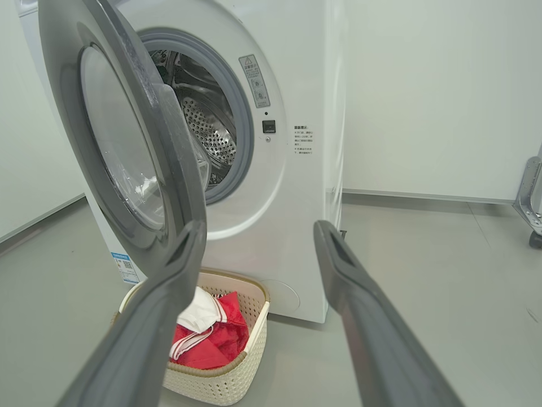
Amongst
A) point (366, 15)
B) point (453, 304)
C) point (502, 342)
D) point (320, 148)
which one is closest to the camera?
point (320, 148)

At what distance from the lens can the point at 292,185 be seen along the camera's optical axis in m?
0.503

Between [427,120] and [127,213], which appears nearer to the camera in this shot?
[127,213]

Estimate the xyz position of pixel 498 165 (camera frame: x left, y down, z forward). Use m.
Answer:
(-0.751, -0.123, 0.964)

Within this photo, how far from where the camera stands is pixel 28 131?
106.2 centimetres

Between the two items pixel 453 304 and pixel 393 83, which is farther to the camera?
pixel 393 83

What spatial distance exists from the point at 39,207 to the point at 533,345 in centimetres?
164.8

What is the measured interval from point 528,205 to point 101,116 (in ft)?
4.306

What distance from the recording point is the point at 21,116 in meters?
1.040

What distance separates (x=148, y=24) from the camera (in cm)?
43.8

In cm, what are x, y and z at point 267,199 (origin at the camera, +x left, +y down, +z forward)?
(0.7, -0.6, 54.6)

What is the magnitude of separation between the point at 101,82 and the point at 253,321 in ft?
1.907

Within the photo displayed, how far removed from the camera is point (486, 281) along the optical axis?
75.6 centimetres

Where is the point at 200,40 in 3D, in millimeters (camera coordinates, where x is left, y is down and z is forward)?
(113, -258, 450)

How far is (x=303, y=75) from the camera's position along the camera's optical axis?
0.424 meters

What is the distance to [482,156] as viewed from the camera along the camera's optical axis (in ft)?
3.179

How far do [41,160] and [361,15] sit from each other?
4.366ft

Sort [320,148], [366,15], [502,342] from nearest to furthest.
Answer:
[320,148]
[502,342]
[366,15]

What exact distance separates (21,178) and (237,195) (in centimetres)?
104.7

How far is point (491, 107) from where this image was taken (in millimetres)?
900

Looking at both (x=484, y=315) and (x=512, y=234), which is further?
(x=512, y=234)

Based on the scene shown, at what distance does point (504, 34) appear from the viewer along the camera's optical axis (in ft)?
2.668

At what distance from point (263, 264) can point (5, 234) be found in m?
1.067
